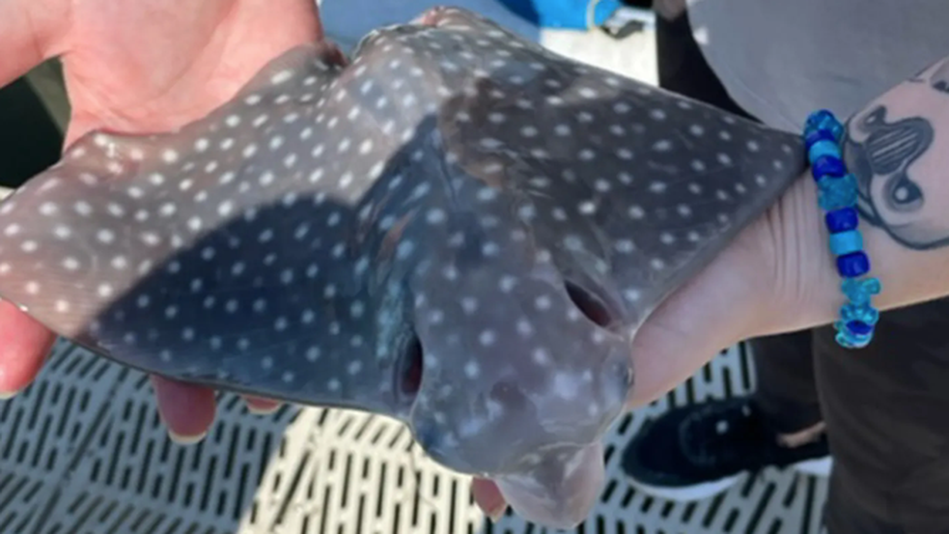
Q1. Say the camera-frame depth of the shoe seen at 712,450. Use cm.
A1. approx. 165.1 centimetres

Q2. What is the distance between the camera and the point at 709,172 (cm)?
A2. approx. 106.7 centimetres

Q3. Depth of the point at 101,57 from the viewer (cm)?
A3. approx. 125.8 centimetres

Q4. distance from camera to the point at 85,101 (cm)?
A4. approx. 128.1 centimetres

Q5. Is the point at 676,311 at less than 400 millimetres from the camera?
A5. no

